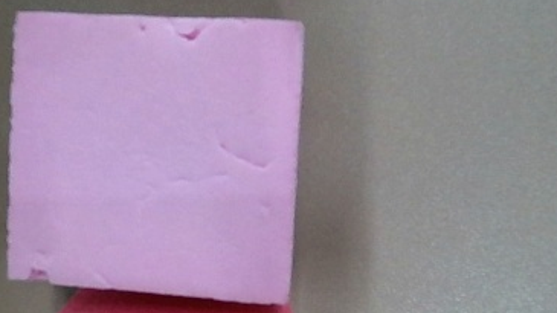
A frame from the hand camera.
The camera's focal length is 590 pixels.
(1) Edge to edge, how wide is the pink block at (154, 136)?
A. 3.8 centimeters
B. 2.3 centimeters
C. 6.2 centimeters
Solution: C.
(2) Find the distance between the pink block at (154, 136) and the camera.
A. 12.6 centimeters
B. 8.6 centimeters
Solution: A.
